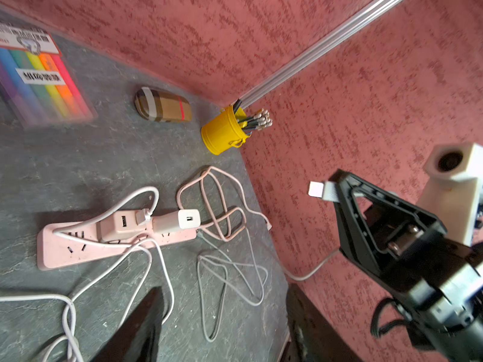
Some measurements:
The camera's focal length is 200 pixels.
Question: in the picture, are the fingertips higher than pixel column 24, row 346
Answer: yes

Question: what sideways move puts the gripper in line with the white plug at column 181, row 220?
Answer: 2.4 in left

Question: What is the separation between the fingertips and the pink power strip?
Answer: about 8.6 in

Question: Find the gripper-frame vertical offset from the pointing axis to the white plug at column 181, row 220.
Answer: 3.7 in down

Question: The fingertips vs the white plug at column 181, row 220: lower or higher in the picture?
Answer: lower

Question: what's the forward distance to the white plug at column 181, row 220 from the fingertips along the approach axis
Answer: about 6.9 in

